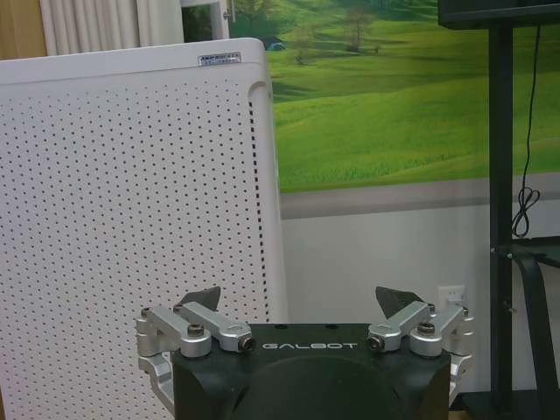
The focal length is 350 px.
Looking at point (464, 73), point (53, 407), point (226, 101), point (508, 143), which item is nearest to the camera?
point (226, 101)

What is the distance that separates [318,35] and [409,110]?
0.358m

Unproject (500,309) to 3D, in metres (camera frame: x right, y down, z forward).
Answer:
(0.618, 0.265, 0.966)

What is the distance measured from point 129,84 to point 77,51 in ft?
1.689

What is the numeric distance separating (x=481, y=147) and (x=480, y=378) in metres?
0.755

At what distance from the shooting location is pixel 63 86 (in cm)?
57.3

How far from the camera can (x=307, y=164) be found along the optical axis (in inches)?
42.63

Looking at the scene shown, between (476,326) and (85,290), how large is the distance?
3.696 ft

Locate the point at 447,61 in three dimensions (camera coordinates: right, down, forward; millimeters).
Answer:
(497, -460, 1022)

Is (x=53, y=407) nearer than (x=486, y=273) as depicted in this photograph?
Yes

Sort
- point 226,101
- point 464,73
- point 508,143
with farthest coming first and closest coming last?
point 464,73
point 508,143
point 226,101

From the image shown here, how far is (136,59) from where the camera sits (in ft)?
1.851

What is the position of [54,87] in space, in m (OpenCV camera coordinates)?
(-0.381, -0.216, 0.574)

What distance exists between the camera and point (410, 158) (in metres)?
1.062

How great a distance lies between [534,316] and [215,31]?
45.88 inches

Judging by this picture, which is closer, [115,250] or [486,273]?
[115,250]

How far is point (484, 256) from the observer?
1.087m

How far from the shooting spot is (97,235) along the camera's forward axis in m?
0.600

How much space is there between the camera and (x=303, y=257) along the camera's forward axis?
1.120m

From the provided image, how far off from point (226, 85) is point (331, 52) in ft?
1.975

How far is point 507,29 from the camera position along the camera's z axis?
87.0 centimetres

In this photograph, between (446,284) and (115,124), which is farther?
(446,284)

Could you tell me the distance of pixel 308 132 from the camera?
1.071 meters
